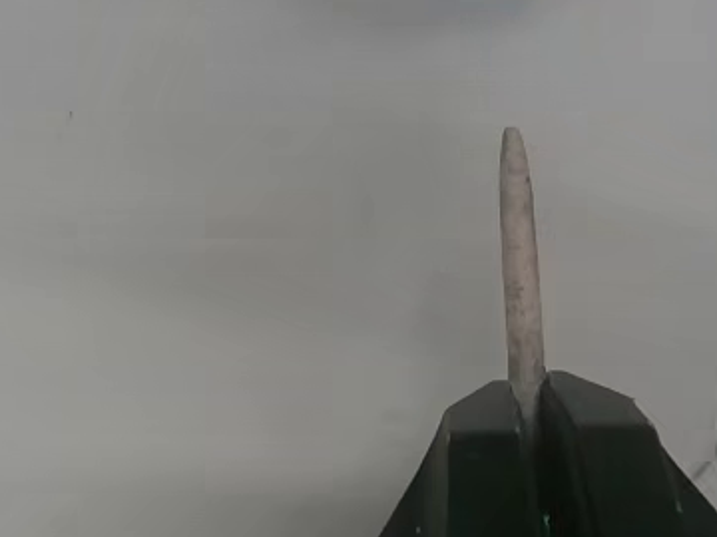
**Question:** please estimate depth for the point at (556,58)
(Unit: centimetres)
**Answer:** 16.2

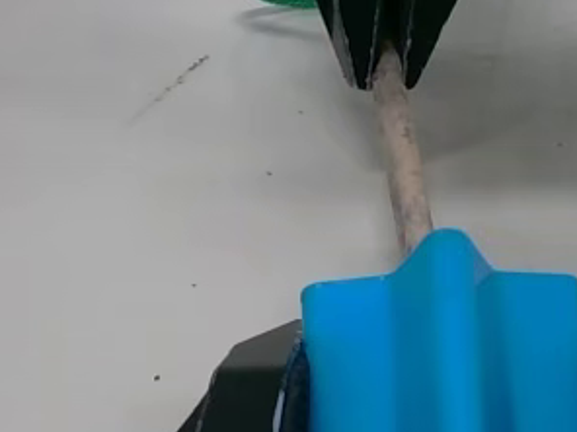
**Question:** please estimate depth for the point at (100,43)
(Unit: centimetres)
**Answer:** 14.9

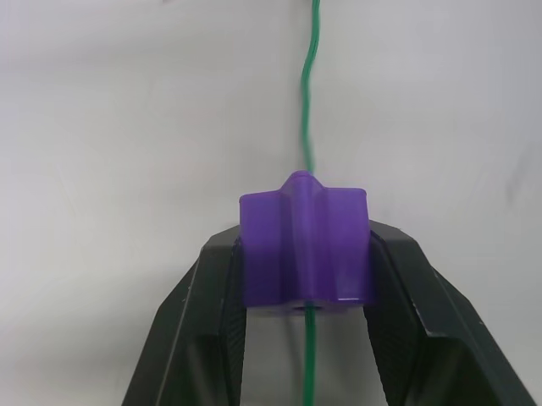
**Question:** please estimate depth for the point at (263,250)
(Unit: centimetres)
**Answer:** 8.1

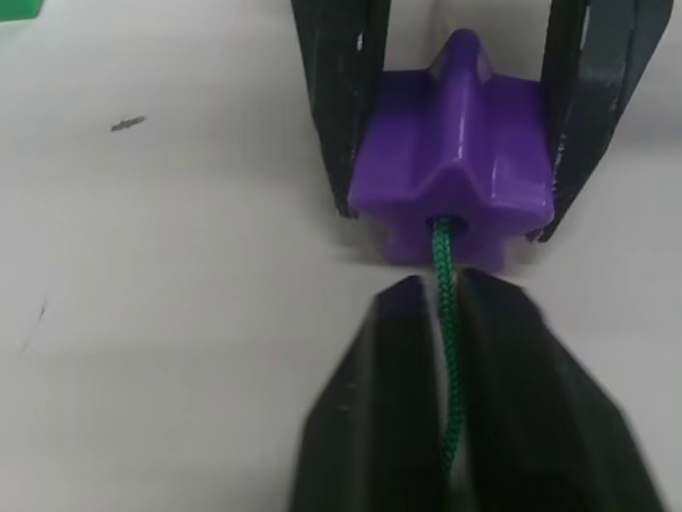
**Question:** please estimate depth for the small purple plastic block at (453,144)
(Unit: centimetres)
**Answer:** 8.4

